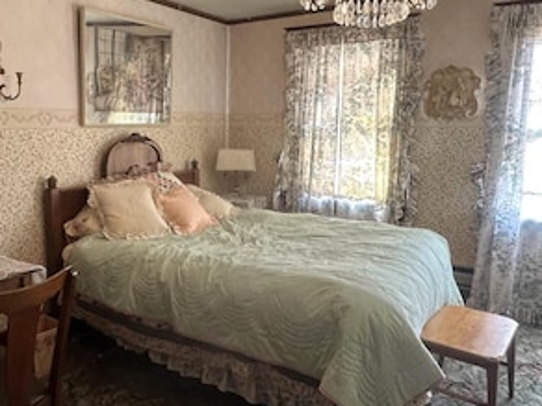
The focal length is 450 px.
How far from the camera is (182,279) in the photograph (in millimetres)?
2423

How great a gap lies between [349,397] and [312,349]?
0.82 feet

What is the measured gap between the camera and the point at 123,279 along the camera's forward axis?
261cm

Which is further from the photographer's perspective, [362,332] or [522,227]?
[522,227]

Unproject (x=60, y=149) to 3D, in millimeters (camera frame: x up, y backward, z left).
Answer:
(398, -3085, 1572)

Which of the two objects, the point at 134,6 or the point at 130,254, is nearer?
the point at 130,254

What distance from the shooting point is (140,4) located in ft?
12.2

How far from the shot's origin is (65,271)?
163 cm

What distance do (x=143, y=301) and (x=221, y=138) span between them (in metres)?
2.84

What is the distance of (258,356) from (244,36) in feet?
12.1

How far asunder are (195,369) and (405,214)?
2.51m

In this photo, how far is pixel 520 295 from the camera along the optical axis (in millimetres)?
3953

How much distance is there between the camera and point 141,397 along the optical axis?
8.20ft

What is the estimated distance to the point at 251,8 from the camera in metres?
4.38

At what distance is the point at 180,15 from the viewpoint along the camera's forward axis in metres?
4.20

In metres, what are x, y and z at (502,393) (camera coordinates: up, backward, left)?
(-1.09, -2.86, -1.28)

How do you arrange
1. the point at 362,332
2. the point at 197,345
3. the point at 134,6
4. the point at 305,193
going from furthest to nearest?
the point at 305,193, the point at 134,6, the point at 197,345, the point at 362,332

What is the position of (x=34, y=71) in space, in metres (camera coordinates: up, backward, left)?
(0.90, -2.82, 1.64)

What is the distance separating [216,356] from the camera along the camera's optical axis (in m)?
2.36

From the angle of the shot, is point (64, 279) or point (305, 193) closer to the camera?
point (64, 279)

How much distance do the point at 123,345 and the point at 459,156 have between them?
10.2 ft

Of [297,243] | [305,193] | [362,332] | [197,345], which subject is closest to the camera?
[362,332]

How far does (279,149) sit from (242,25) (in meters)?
1.43
